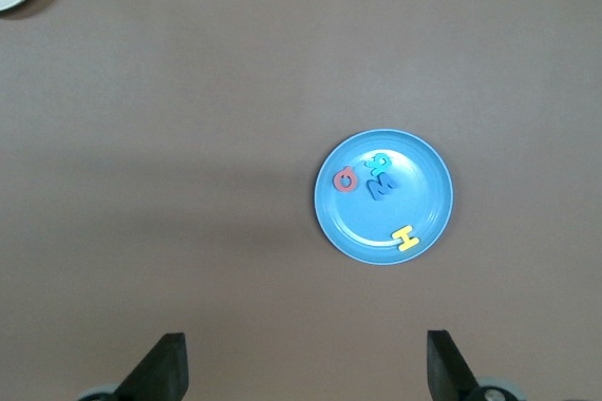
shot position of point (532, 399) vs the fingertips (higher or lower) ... lower
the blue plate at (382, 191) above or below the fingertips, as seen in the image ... above
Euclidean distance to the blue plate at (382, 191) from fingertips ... 0.44 m
